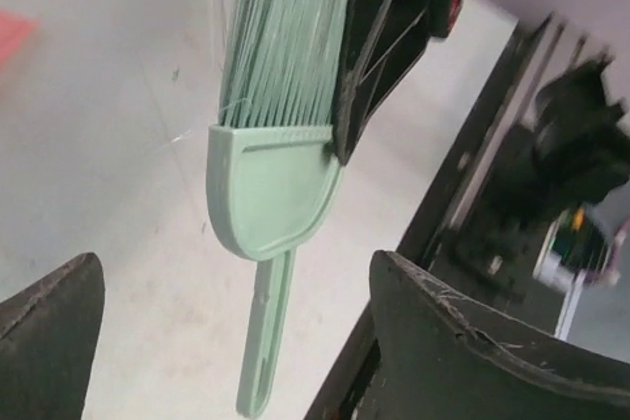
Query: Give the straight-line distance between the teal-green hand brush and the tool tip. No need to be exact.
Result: 0.06m
